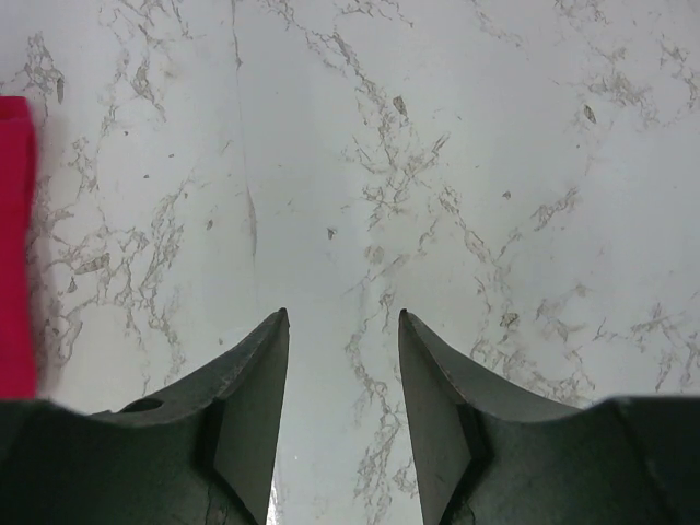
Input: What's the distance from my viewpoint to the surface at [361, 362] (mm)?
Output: roughly 274 millimetres
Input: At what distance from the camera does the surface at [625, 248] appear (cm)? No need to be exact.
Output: roughly 27 centimetres
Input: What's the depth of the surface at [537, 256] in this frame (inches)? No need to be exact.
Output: roughly 11 inches
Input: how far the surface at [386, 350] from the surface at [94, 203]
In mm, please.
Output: roughly 228 millimetres
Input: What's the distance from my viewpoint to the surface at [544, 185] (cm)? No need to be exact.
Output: roughly 28 centimetres
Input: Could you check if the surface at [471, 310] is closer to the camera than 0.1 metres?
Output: no
